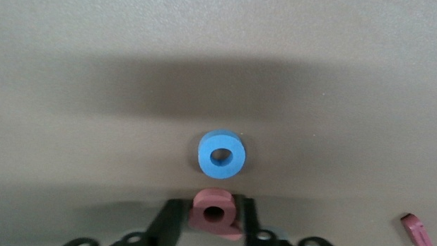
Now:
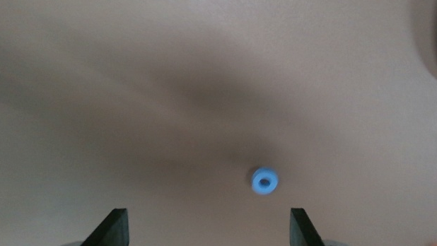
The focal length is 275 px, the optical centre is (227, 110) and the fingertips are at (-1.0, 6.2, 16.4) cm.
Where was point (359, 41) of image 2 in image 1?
out of view
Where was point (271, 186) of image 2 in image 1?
[235, 164]
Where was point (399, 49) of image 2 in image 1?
out of view
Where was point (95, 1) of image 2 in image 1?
out of view
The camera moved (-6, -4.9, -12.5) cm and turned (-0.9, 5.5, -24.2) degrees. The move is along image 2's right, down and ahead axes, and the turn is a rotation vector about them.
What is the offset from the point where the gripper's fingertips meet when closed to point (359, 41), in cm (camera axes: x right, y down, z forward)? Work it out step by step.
Match in image 1: out of view, so can't triangulate
Depth by eye ≈ 23.3 cm
Right of the camera = (x − centre x) × depth ÷ focal length = (359 − 227) × 23.3 ÷ 275 = 11.2 cm
Down from the camera = (y − centre y) × depth ÷ focal length = (41 − 110) × 23.3 ÷ 275 = -5.8 cm
Offset = (right, down, depth) − fingertips = (11.2, -5.8, 23.3) − (-1.0, 6.2, 16.4) = (12.2, -12.0, 6.9) cm
If I closed now, would that point be between the fingertips? no
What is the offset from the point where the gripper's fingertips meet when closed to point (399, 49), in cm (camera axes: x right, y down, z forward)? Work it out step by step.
Match in image 1: out of view, so can't triangulate
Depth by eye ≈ 23.7 cm
Right of the camera ≈ 15.0 cm
Down from the camera ≈ -5.4 cm
Offset = (right, down, depth) − fingertips = (15.0, -5.4, 23.7) − (-1.0, 6.2, 16.4) = (16.0, -11.6, 7.3) cm
If I closed now, would that point be between the fingertips? no
